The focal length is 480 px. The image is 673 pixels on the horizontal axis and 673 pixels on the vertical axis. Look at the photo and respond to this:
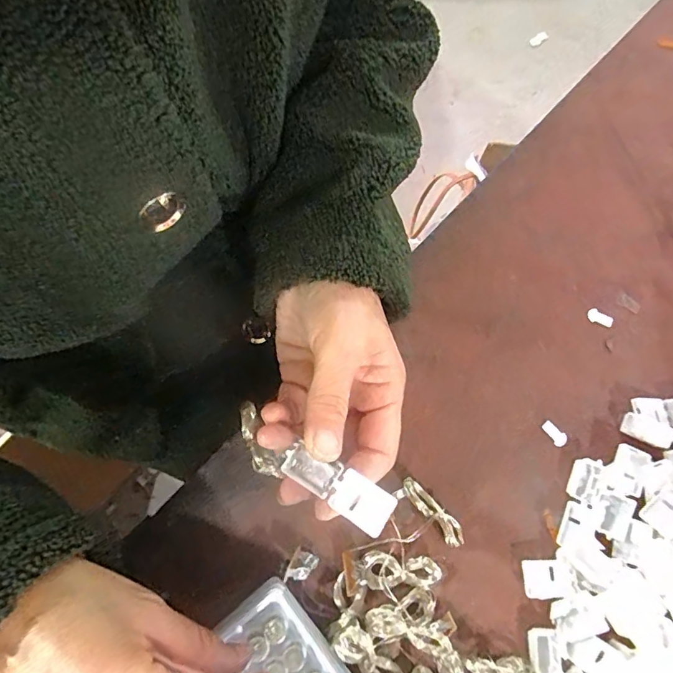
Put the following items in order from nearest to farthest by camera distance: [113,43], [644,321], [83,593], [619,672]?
[113,43] → [83,593] → [619,672] → [644,321]

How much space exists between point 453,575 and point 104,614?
192mm

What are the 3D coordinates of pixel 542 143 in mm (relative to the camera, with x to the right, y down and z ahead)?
(160, -150, 372)

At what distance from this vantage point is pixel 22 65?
147 millimetres

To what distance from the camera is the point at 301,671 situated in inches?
9.69

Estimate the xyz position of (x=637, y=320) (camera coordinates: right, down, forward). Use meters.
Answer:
(0.211, -0.012, 0.336)

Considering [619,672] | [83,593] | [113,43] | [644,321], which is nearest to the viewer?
[113,43]

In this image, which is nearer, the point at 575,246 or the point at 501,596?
the point at 501,596

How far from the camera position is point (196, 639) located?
0.214 m

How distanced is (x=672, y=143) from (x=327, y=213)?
0.299 m

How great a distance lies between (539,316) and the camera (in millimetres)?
334

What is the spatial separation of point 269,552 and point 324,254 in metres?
0.178

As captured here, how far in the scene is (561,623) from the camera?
0.279 metres

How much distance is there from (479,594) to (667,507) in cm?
12.4

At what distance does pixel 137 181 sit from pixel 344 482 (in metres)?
0.159

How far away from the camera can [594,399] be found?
321 mm

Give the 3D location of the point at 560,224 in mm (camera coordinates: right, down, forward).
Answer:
(166, -83, 354)

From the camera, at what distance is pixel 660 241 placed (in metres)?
0.354

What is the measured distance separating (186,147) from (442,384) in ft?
0.690

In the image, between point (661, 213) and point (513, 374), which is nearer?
point (513, 374)

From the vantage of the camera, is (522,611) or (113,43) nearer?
(113,43)

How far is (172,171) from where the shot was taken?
198mm

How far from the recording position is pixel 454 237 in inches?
13.46
